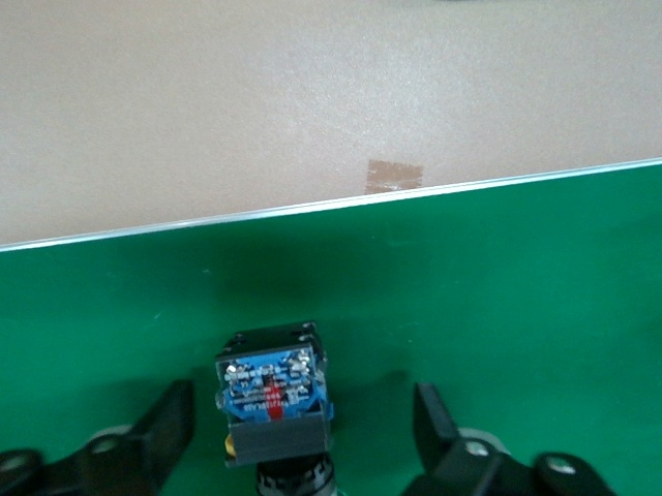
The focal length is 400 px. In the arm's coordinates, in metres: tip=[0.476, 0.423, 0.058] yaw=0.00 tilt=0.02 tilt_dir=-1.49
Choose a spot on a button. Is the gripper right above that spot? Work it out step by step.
Button: at (274, 398)
Going straight down, the gripper lands at: (307, 395)
Error right in the picture ≈ -0.007 m
Error up in the picture ≈ 0.019 m
Picture right, in the arm's axes = (cos(yaw), sin(yaw)) = (cos(0.00), sin(0.00)) = (1.000, 0.000)
Picture up, in the arm's axes = (-sin(yaw), cos(yaw)) = (0.000, 1.000)
Move = error right * picture right + error up * picture up = -0.007 * (1.000, 0.000) + 0.019 * (0.000, 1.000) = (-0.007, 0.019) m
New position = tip + move = (0.476, 0.423) + (-0.007, 0.019) = (0.469, 0.442) m
Distance to move = sqrt((-0.007)^2 + 0.019^2) = 0.02025 m
Lined up (within 0.02 m)? 0.02025 >= 0.02, so no
